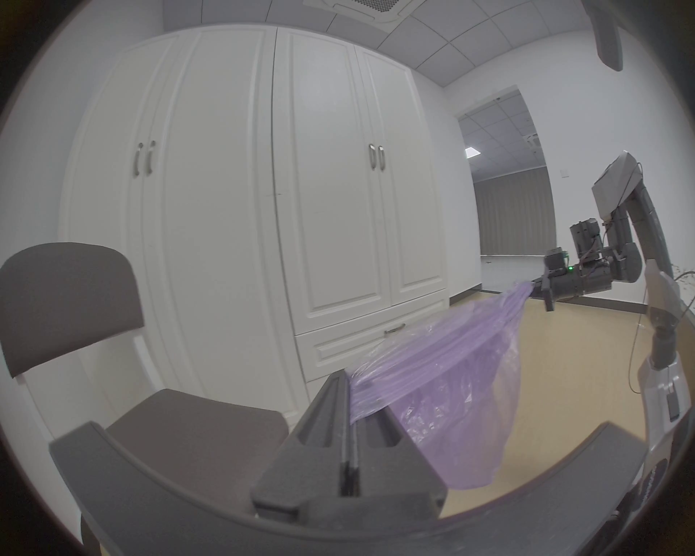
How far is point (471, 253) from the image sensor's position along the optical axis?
2063mm

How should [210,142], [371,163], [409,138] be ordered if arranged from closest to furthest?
[210,142] → [371,163] → [409,138]

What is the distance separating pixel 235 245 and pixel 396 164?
695 mm

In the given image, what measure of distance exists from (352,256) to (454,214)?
1.78 m

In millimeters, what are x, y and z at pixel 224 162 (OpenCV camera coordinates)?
(-356, -338, 430)

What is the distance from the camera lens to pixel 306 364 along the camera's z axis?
599 millimetres

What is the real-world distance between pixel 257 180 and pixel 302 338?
51.1 centimetres

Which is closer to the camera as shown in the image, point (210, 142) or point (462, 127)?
point (210, 142)

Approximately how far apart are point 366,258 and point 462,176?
2.18 metres

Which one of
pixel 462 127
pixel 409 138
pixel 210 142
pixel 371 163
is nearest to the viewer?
pixel 210 142

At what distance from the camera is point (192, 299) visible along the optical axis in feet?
1.40

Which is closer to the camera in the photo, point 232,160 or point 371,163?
point 232,160

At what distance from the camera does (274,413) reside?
27.0 centimetres

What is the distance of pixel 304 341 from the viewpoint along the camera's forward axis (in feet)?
1.93

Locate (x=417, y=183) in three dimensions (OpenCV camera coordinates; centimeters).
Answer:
(32.5, -43.8, 77.5)

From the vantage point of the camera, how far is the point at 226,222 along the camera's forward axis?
0.46 metres

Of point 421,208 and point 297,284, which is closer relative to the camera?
point 297,284

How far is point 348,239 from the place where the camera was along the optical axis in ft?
2.09

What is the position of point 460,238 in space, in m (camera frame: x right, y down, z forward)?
(1.294, -0.460, 1.916)

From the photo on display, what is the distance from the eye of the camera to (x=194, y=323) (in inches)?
17.04

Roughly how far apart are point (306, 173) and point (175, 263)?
475 millimetres

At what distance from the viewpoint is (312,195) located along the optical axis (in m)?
0.56

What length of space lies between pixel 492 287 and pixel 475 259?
22.48 inches
